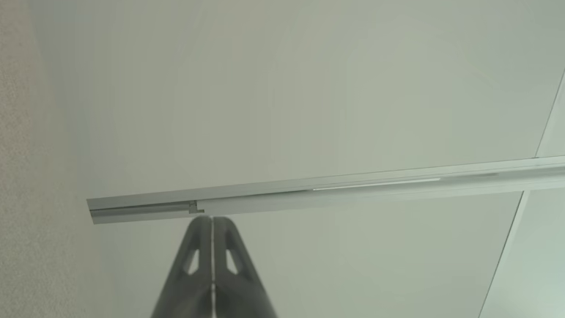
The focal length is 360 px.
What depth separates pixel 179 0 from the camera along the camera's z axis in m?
0.493

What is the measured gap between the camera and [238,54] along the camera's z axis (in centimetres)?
51.7

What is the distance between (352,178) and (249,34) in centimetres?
27.6

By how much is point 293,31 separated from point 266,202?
26.0cm

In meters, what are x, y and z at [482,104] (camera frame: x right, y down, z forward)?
(0.311, -0.083, 0.634)

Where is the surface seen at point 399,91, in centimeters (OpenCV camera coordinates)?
(16.9, -9.6, 57.7)

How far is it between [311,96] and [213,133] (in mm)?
153

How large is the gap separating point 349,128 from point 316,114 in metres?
0.056

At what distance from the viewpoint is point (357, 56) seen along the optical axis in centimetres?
54.7

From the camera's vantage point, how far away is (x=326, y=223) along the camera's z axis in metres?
0.636

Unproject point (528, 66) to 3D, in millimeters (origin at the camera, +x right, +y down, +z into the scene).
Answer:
(369, -138, 621)

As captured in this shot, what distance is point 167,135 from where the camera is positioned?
547 millimetres

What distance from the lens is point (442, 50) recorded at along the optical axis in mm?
573

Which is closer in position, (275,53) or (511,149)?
(275,53)

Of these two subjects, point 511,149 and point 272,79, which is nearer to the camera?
point 272,79

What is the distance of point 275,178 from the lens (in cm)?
58.6

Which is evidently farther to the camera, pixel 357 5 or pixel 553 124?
pixel 553 124

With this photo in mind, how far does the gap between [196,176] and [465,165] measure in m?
0.461

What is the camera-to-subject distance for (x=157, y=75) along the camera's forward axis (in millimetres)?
520

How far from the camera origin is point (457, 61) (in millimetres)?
588

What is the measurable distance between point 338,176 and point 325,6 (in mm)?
250
